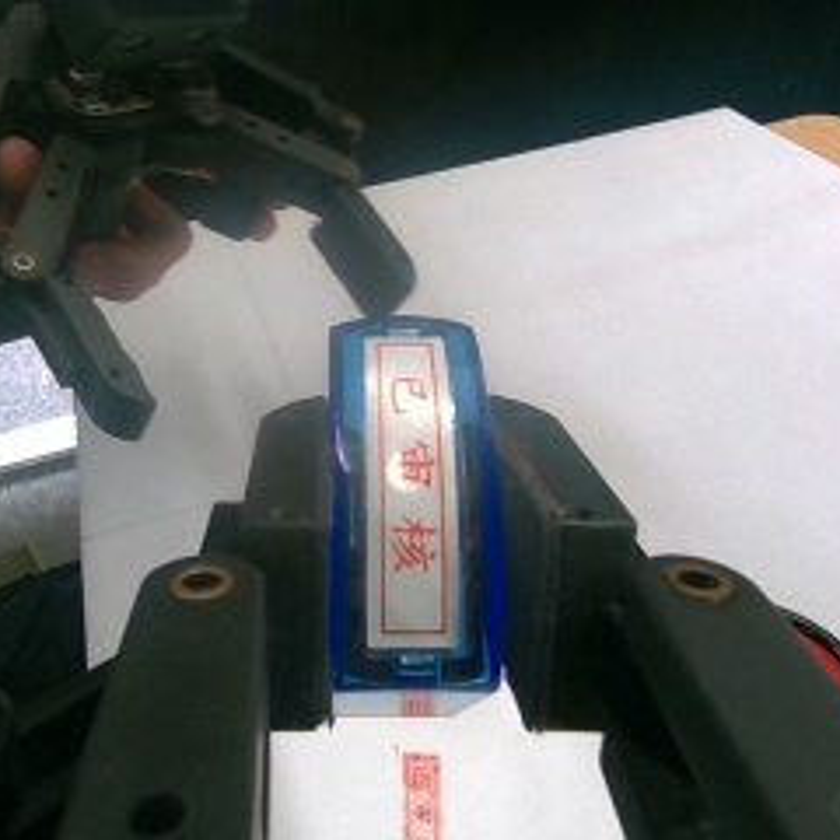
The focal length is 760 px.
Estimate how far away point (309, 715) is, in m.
0.078
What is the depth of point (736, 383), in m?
0.355
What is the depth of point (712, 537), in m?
0.294
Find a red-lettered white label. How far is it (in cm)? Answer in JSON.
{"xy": [411, 407], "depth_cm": 9.1}
